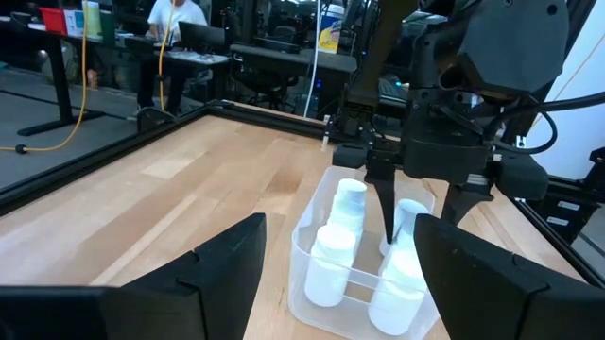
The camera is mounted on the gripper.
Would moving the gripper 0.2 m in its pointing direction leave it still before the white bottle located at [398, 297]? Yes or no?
No

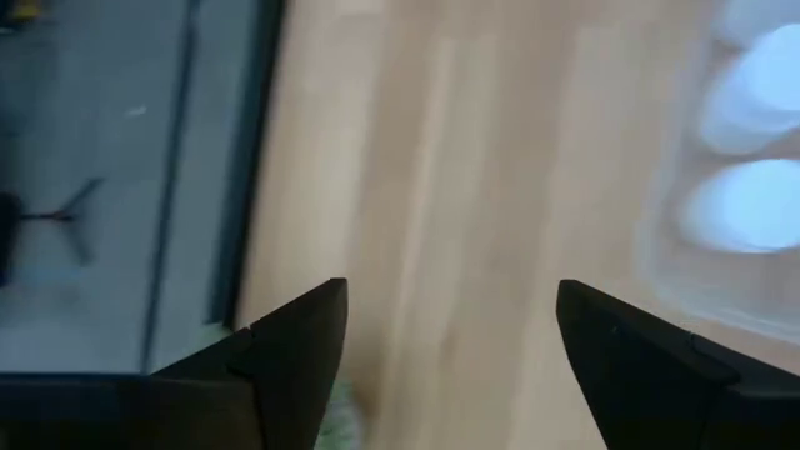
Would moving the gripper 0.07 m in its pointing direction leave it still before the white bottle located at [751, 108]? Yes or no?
Yes

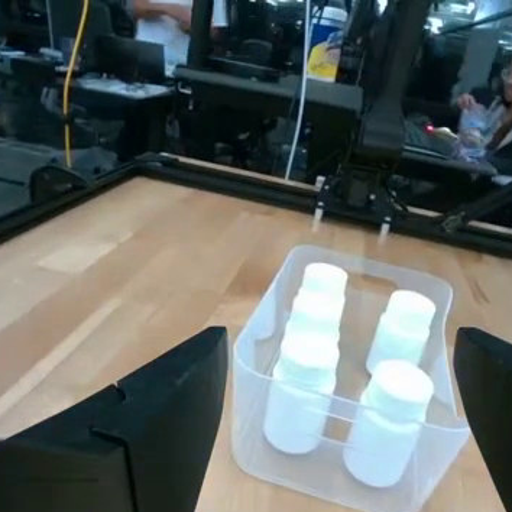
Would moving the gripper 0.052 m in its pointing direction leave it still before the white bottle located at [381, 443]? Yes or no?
Yes

